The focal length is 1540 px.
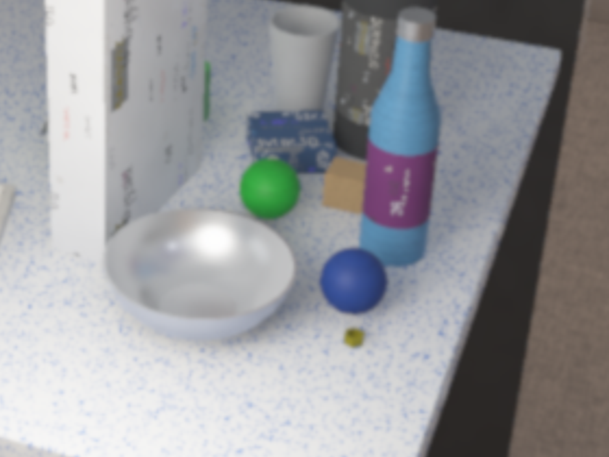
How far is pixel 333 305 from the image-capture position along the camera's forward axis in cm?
129.6

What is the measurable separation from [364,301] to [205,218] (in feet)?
0.531

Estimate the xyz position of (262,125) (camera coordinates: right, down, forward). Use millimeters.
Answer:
(-41, -101, 1516)

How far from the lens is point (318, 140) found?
58.99 inches

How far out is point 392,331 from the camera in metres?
1.299

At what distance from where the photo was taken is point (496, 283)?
206.6 centimetres

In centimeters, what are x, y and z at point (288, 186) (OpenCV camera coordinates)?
(-1.5, -3.8, 139.6)

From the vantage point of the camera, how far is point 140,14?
127.5 cm

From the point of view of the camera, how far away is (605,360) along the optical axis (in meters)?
2.513

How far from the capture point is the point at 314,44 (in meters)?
1.526

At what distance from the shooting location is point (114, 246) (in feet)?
4.247

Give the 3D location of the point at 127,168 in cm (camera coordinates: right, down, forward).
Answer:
(-15.4, -5.2, 133.6)

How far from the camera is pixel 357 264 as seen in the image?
4.206ft
